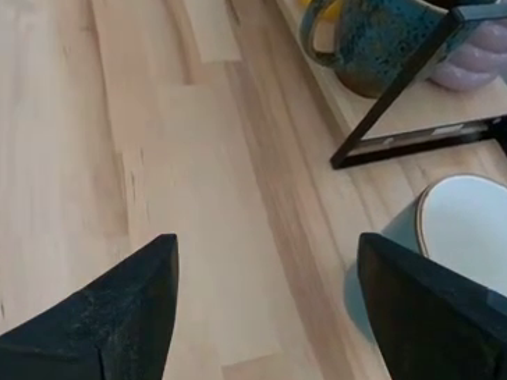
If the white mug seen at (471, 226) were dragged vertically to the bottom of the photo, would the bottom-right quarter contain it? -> Yes
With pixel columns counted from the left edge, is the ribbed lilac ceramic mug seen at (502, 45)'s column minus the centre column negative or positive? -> Positive
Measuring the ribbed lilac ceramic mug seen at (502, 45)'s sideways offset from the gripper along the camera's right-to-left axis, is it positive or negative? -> Negative
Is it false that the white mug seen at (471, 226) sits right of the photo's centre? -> No
